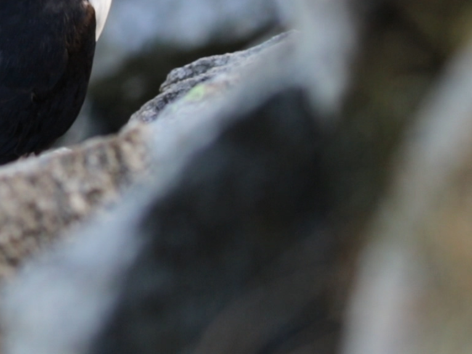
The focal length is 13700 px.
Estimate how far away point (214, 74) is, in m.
6.343
